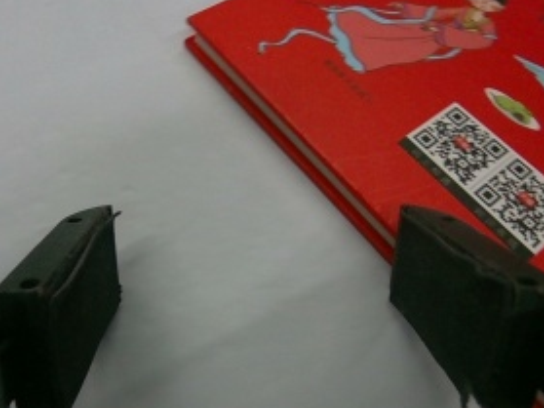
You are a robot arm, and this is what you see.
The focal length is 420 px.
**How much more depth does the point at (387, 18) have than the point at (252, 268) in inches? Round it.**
1 in

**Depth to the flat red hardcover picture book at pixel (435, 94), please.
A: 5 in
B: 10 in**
A

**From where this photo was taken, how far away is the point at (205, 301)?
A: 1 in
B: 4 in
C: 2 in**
B

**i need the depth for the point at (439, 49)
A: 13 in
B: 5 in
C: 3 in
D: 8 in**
B

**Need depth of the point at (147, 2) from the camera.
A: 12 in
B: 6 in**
B

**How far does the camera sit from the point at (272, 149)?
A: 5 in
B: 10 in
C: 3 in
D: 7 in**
A

